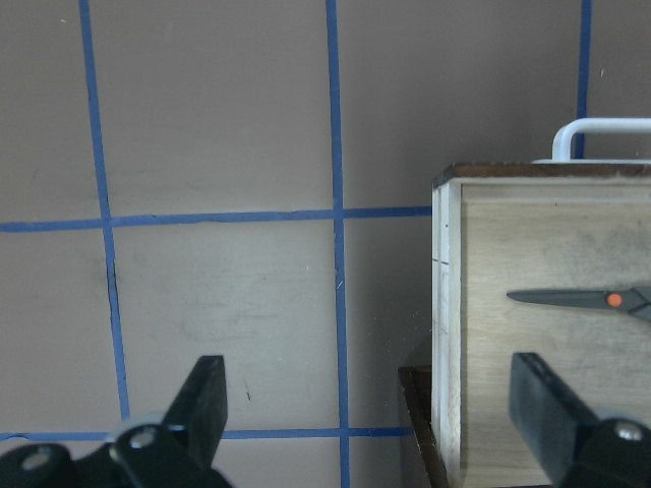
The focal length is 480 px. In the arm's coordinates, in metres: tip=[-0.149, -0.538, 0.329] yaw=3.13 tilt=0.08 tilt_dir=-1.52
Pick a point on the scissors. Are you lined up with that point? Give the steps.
Scissors: pixel (634, 300)
Going straight down, the gripper lands at: (354, 238)
Gap right in the picture ≈ 0.214 m
Gap up in the picture ≈ -0.037 m
Picture right, in the arm's axes = (cos(yaw), sin(yaw)) = (cos(3.13), sin(3.13)) = (-1.000, 0.012)
Picture up, in the arm's axes = (-sin(yaw), cos(yaw)) = (-0.012, -1.000)
Move = gap right · picture right + gap up · picture up = 0.214 · (-1.000, 0.012) + (-0.037) · (-0.012, -1.000) = (-0.214, 0.040) m
Target = tip + move = (-0.149, -0.538) + (-0.214, 0.040) = (-0.363, -0.498) m
Distance to move = √((-0.214)² + 0.040²) = 0.218 m
Lined up (within 0.02 m)? 0.218 ≥ 0.02, so no
